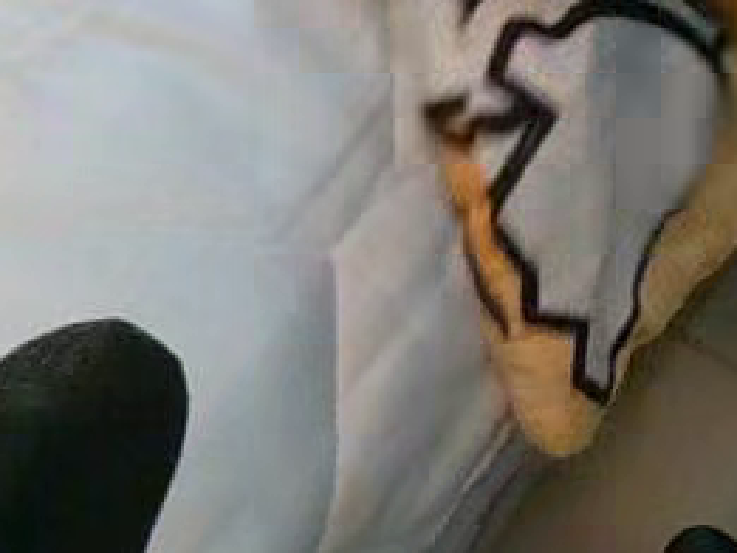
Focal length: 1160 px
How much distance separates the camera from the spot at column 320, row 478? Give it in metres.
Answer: 0.29
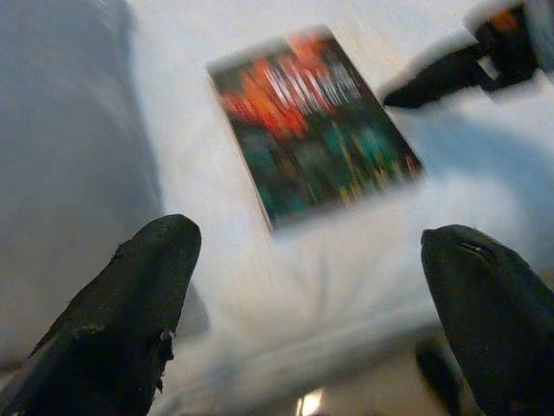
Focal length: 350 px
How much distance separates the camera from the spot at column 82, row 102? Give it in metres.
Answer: 0.21
